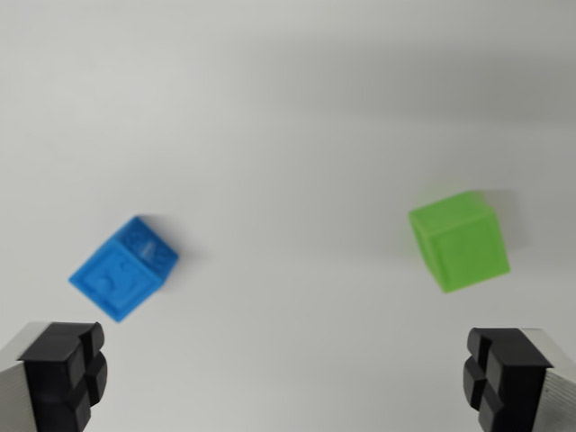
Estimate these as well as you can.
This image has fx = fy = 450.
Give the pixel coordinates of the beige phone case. I can't answer that: there isn't a beige phone case in the photo.
